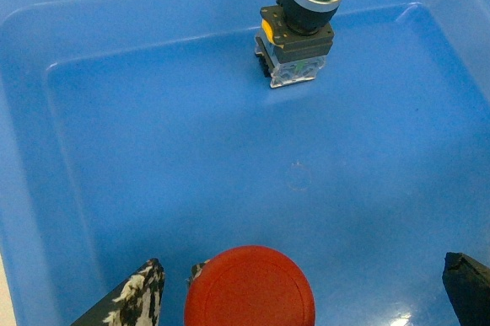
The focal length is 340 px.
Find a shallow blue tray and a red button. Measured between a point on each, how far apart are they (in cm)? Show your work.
Shallow blue tray: at (396, 152), depth ≈ 22.0 cm
Red button: at (250, 313), depth ≈ 9.5 cm
Offset in the image plane ≈ 10.4 cm
Depth offset = 22.0 − 9.5 = 12.5 cm
Distance = √(offset in the image plane² + depth offset²) = √(10.4² + 12.5²) = 16.3 cm
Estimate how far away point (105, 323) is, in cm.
7.1
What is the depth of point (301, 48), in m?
0.185
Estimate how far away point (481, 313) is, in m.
0.085
